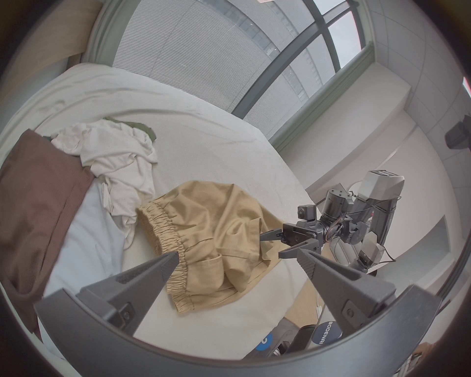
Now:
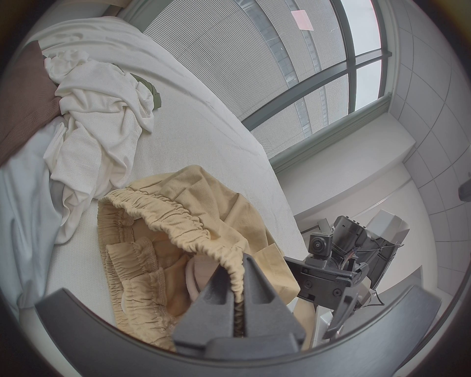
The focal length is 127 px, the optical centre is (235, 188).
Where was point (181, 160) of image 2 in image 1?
[185, 174]
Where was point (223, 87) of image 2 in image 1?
[204, 87]
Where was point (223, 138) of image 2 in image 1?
[215, 139]
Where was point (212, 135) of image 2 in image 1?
[205, 142]
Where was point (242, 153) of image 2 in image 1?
[236, 146]
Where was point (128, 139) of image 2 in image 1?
[146, 176]
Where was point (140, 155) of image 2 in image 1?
[156, 182]
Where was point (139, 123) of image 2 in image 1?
[148, 161]
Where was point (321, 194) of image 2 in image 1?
[329, 160]
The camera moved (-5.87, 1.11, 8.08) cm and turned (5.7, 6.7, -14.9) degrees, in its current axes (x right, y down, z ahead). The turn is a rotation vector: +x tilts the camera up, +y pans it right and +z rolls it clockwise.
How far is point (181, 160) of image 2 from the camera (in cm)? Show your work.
Match in image 1: (185, 174)
Lens distortion: small
Without the rotation = (185, 174) rotated by (-5.7, -6.7, 14.9) degrees = (172, 171)
Shift in y = 171 - 160 = 11 px
Pixels from centre = 171 - 188 = -17 px
Depth = (focal length · move down - pixels from centre · move ahead) / shift = (127 · 1.11 - (-17) · 8.08) / 11 = (140.97 - (-137.36)) / 11 = 278.33 / 11 = 25.3 cm
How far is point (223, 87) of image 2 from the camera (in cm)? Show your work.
Match in image 1: (204, 87)
Lens distortion: too large to triangulate
Depth ≈ 100.0 cm
